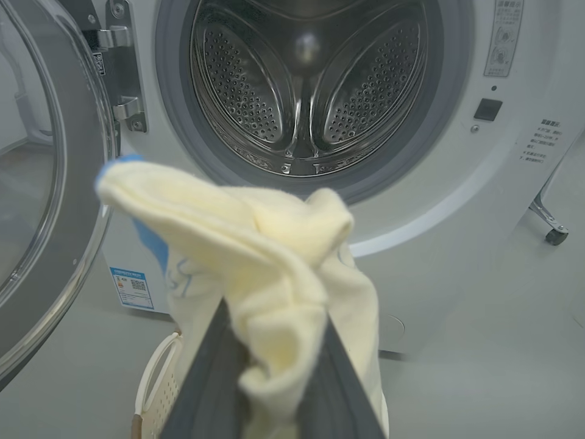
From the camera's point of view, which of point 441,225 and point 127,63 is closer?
point 127,63

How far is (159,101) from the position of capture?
0.34 m

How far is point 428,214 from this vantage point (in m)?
0.40

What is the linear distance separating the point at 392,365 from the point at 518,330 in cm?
34.0

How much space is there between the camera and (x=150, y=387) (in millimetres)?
372

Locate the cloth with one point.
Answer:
(271,256)

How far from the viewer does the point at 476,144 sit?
1.143ft

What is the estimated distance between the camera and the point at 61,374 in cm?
47.0

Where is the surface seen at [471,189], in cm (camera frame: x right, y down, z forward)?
(21.1, -3.5, 36.9)

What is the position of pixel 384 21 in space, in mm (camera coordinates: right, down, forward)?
(99, -213, 321)

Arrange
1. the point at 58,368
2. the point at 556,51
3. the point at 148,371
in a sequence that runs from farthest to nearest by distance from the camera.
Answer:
the point at 58,368, the point at 148,371, the point at 556,51

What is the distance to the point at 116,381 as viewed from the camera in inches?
18.82

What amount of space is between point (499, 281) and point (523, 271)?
113mm

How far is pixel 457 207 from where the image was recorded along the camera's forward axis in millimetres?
382

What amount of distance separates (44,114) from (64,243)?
0.11 m

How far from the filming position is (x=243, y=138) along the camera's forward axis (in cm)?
40.2

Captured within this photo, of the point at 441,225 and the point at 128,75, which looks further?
the point at 441,225

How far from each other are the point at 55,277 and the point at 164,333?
0.39 meters
